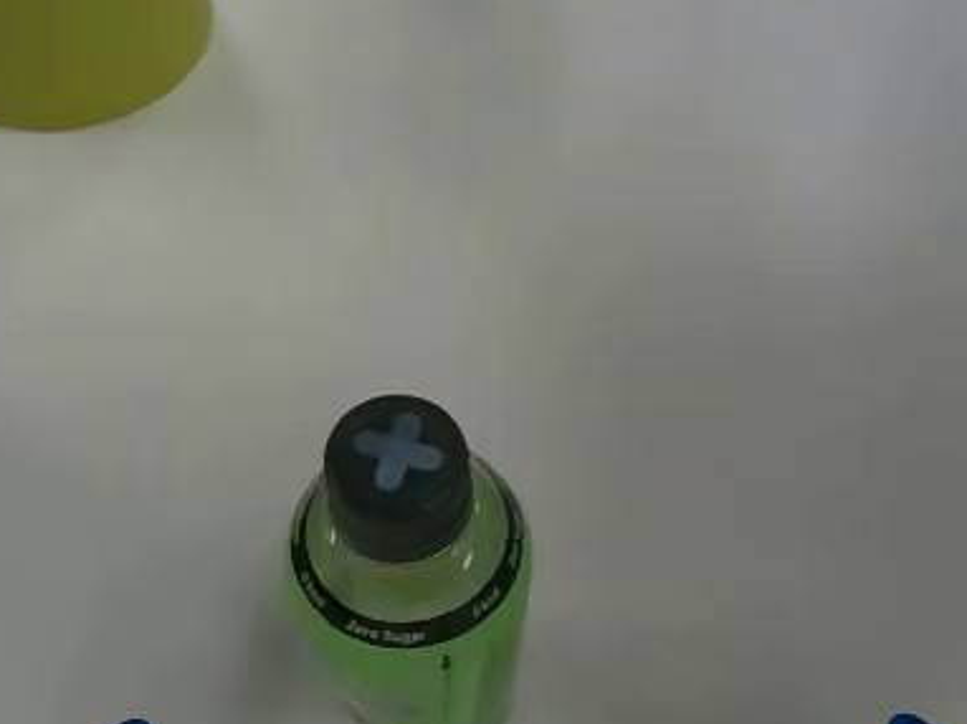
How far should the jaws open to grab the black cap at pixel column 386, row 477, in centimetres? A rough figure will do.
3 centimetres
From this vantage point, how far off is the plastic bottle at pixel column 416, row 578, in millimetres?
221 millimetres
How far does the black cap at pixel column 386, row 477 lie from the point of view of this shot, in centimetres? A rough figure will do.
20 centimetres
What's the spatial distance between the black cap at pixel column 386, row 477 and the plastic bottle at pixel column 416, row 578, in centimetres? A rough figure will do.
3 centimetres
